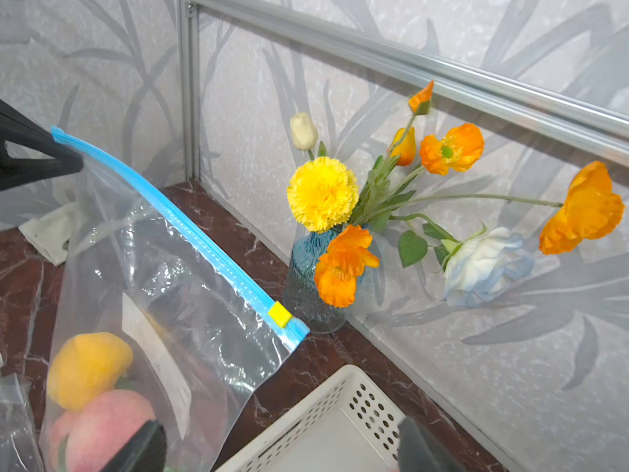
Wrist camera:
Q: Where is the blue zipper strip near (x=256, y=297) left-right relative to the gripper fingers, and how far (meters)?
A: left by 0.016 meters
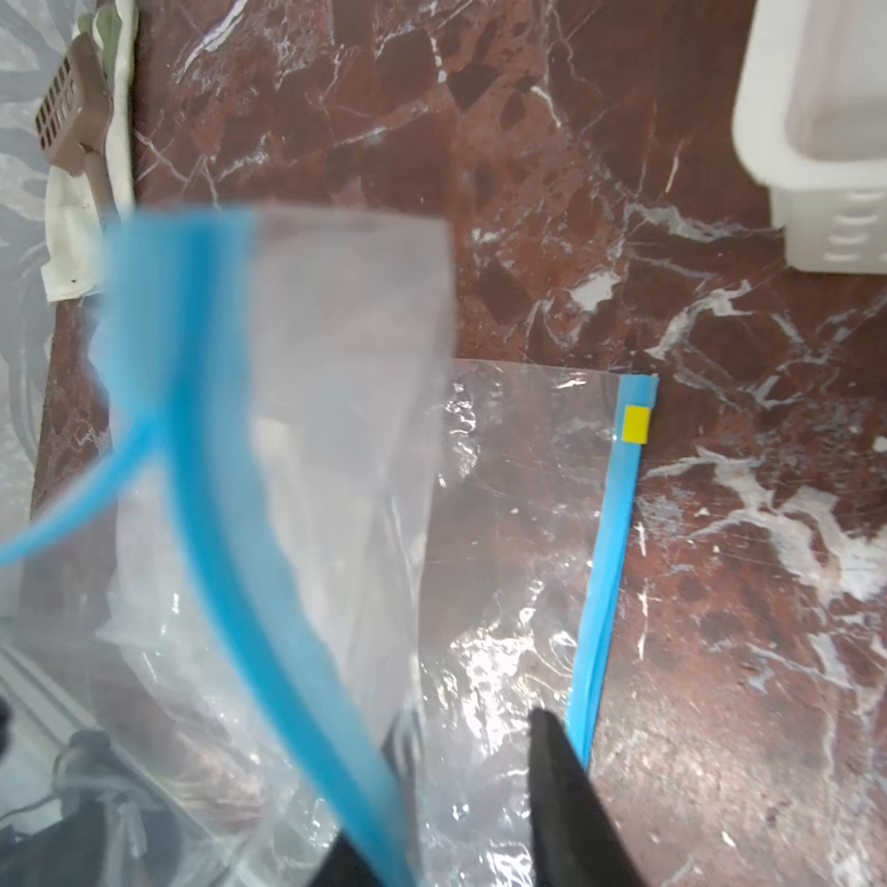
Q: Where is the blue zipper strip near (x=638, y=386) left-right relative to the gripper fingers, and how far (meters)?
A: right by 0.067 meters
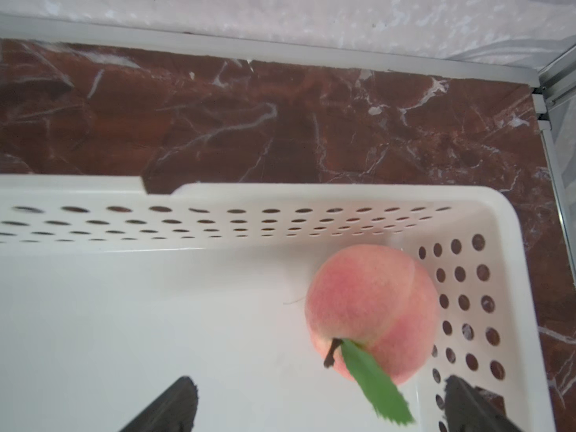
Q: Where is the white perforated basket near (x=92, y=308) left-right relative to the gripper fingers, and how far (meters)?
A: left by 0.129 meters
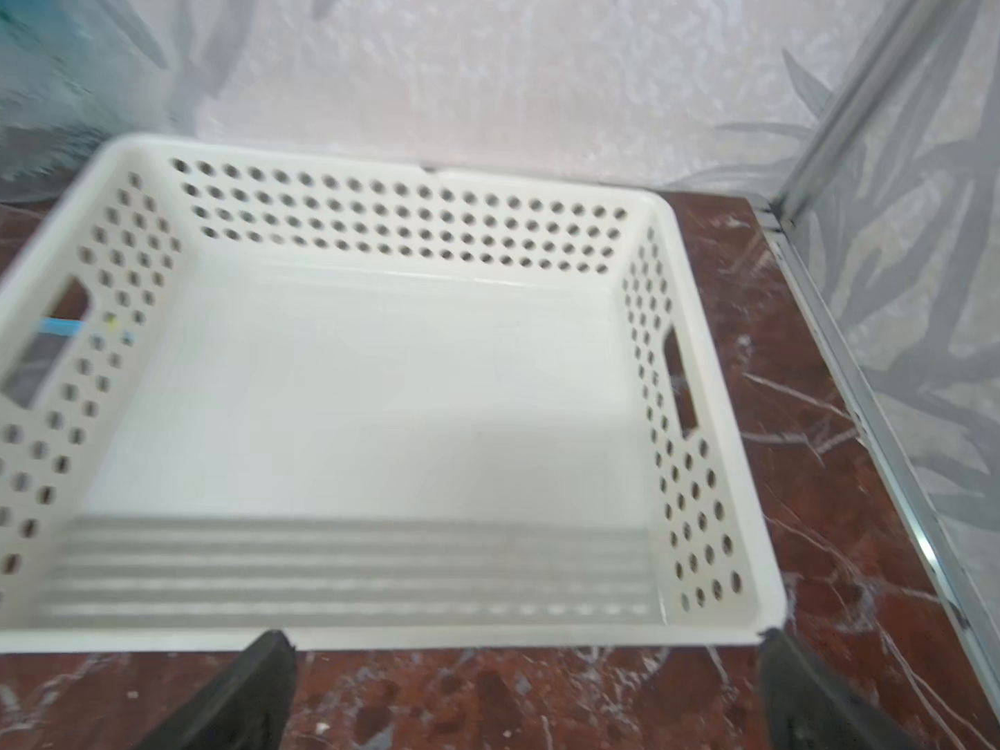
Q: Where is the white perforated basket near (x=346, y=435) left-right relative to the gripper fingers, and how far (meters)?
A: left by 0.108 meters
